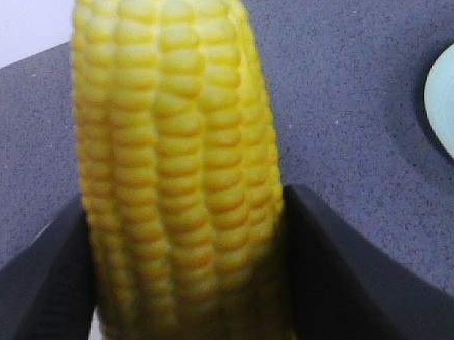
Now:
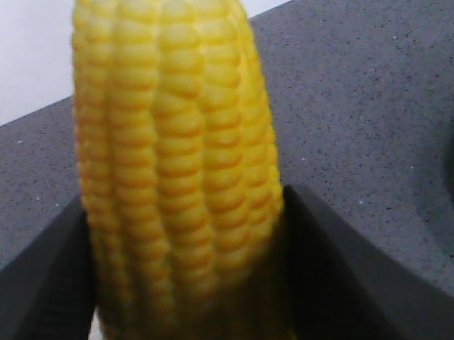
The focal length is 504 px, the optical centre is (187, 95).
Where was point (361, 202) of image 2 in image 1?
[337, 122]
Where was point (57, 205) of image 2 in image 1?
[66, 127]
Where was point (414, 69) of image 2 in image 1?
[393, 11]
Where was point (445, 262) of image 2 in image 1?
[408, 169]
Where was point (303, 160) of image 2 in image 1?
[288, 88]
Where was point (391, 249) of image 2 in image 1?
[361, 159]
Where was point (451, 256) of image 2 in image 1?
[414, 164]
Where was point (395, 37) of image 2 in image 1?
out of view
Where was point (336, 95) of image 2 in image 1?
[321, 34]
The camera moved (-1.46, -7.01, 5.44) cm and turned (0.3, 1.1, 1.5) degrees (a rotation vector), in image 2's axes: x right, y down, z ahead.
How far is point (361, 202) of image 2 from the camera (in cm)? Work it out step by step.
Same point in image 1: (337, 122)
Lens distortion: small
With the camera's turn undone = (337, 122) rotated by (-0.3, -1.1, -1.5) degrees = (327, 121)
Shift in y = 121 - 202 = -81 px
Pixels from centre = 121 - 95 = 26 px
Depth = (focal length * move down - pixels from centre * move ahead) / shift = (504 * (-7.01) - 26 * 5.44) / (-81) = (-3533.04 - 141.44) / (-81) = -3674.48 / (-81) = 45.4 cm
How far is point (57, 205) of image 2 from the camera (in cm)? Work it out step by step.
Same point in image 1: (66, 127)
Lens distortion: small
With the camera's turn undone = (66, 127) rotated by (-0.3, -1.1, -1.5) degrees = (57, 133)
Shift in y = 133 - 205 = -72 px
Pixels from centre = 133 - 95 = 38 px
Depth = (focal length * move down - pixels from centre * move ahead) / shift = (504 * (-7.01) - 38 * 5.44) / (-72) = (-3533.04 - 206.72) / (-72) = -3739.76 / (-72) = 51.9 cm
